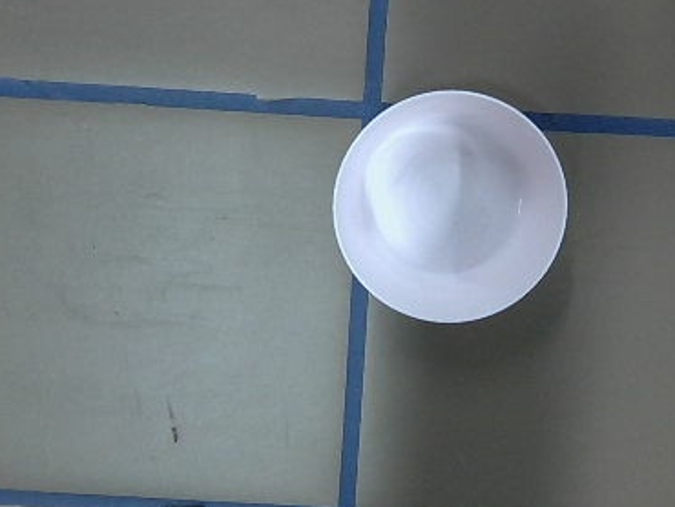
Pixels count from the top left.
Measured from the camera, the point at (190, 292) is 49.4 centimeters away.
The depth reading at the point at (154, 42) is 46.9 centimeters.
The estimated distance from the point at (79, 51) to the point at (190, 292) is 14.7 centimeters.
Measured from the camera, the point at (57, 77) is 47.6 centimeters away.
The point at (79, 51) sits 47.3 centimeters from the camera.
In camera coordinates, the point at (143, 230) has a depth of 48.9 centimeters.
